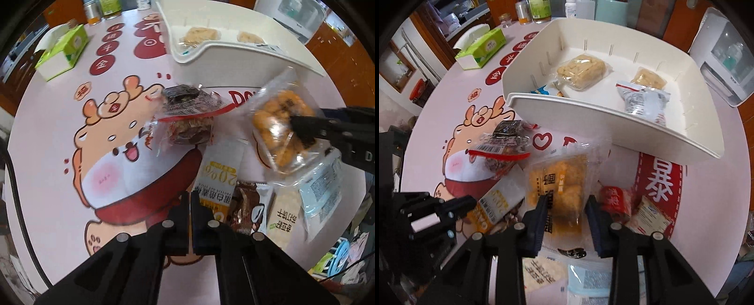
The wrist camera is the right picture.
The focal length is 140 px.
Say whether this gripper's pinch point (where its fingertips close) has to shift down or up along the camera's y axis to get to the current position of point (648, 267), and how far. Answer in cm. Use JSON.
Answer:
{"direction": "down", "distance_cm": 2.1}

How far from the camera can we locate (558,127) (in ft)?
0.656

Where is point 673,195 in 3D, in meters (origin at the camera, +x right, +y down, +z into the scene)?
(0.172, 0.055, 0.181)

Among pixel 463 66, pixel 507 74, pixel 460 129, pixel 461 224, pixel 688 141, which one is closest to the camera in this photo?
pixel 688 141

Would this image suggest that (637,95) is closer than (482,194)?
Yes

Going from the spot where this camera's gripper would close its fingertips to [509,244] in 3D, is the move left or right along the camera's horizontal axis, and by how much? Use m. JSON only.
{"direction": "left", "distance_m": 0.031}

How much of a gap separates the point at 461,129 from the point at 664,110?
40.8cm

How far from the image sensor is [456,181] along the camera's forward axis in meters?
0.204

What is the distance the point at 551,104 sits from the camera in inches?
5.49

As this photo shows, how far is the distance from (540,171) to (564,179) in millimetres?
31

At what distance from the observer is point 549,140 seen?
212 millimetres

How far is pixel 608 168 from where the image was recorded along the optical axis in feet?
0.650

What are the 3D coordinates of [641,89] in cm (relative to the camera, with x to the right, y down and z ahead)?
(12.3, -12.1, 19.2)

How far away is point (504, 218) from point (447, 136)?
0.228 metres

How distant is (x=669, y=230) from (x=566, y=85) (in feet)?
1.007

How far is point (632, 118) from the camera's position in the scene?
0.400 ft

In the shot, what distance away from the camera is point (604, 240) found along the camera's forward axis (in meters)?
0.070

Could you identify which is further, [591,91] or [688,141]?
[591,91]

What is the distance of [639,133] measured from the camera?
14.6 cm

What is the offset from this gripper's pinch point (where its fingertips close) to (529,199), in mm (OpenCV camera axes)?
(-40, 3, 11)

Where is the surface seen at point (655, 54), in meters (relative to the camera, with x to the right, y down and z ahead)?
(0.196, -0.237, 0.203)

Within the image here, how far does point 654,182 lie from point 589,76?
7.93 inches

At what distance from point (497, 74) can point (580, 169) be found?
11.97 inches

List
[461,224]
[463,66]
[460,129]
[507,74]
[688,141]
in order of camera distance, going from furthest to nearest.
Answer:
[463,66], [460,129], [461,224], [507,74], [688,141]

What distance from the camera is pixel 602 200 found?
16.0 cm

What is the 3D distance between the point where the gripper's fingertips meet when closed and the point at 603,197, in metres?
0.054

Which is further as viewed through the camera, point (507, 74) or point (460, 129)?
point (460, 129)
